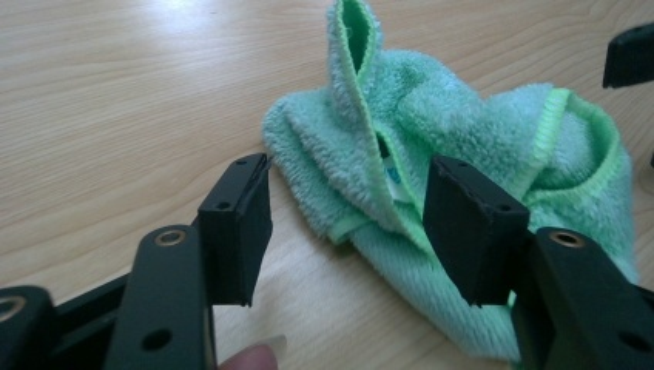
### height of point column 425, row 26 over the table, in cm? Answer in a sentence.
Its height is 0.0 cm.

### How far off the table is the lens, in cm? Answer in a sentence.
The camera is at 13.7 cm.

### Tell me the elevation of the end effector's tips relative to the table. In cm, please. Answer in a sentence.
The drop is 5.0 cm.

